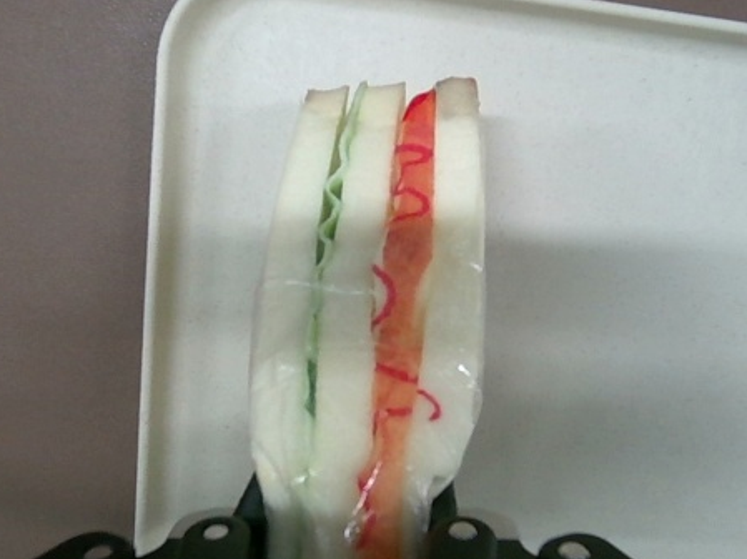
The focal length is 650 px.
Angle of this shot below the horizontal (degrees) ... 78°
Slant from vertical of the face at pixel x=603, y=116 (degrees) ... 89°
